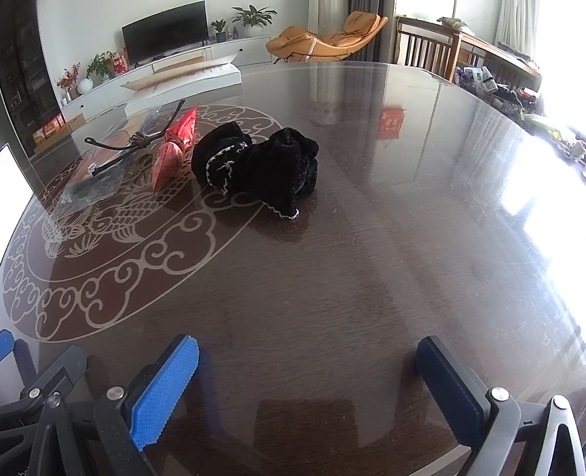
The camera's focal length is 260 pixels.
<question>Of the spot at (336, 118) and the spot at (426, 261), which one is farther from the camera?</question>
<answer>The spot at (336, 118)</answer>
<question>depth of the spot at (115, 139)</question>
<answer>26.0 cm</answer>
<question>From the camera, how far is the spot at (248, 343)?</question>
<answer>11.4 cm</answer>
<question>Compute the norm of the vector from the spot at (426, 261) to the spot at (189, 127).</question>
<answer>23.8 cm</answer>
